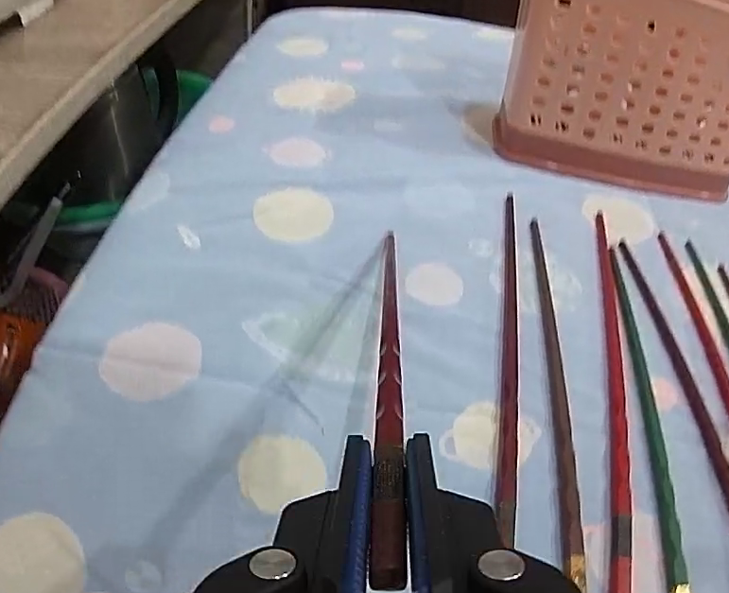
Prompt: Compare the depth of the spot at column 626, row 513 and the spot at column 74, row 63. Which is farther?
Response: the spot at column 74, row 63

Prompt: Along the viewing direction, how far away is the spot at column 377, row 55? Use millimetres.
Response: Somewhere near 477 millimeters.

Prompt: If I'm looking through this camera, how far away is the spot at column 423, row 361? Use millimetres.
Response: I'd estimate 263 millimeters.

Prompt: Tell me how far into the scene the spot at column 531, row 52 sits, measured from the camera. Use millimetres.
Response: 324 millimeters from the camera.

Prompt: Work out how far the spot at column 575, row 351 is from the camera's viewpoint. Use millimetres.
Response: 272 millimeters from the camera.

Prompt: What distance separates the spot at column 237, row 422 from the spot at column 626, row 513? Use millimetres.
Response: I'd say 166 millimeters.

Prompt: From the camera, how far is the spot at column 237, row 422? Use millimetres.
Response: Estimated at 235 millimeters.

